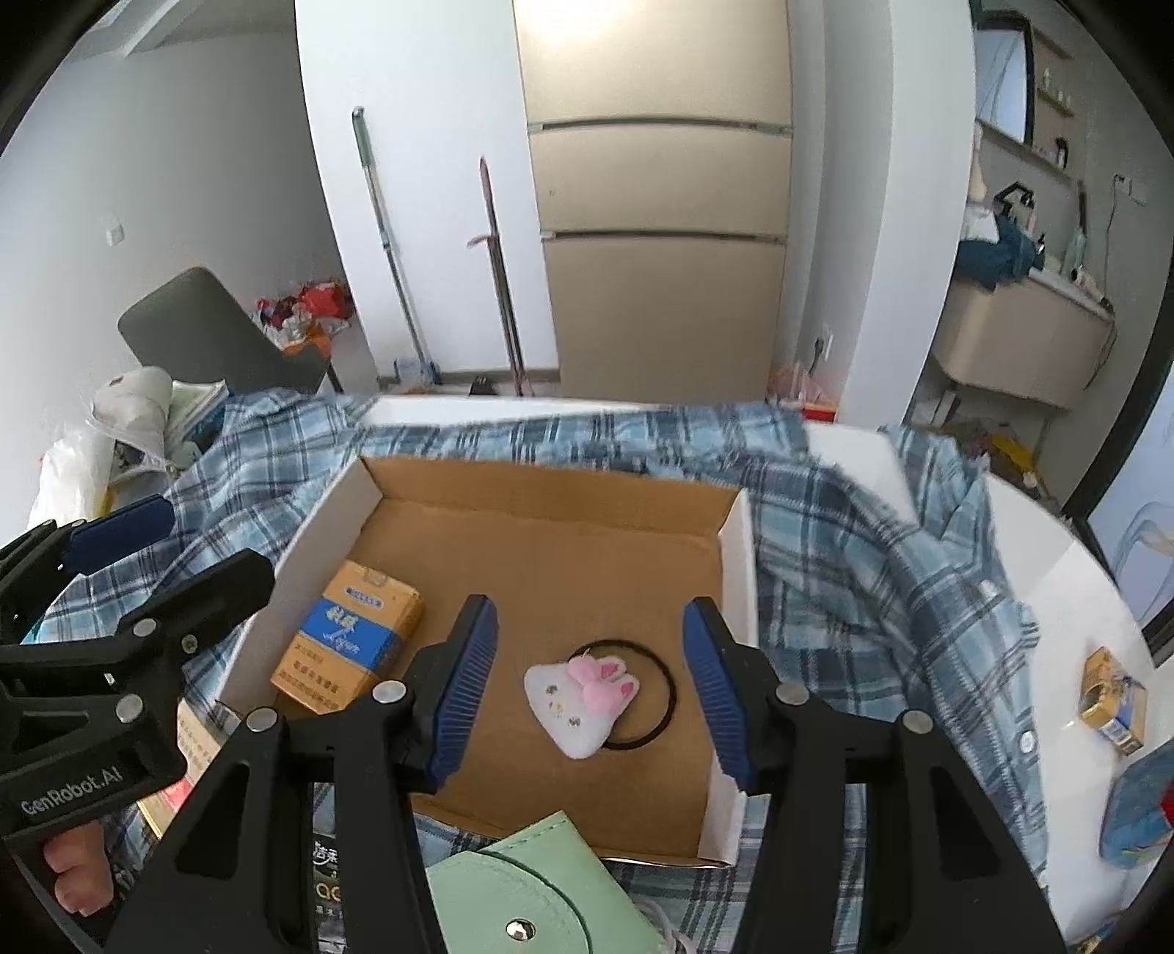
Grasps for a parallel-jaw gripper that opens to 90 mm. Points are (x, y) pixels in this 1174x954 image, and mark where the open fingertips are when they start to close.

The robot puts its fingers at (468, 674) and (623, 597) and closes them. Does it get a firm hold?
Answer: No

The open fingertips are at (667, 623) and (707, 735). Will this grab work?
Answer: No

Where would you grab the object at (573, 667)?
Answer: [[508, 719], [666, 693]]

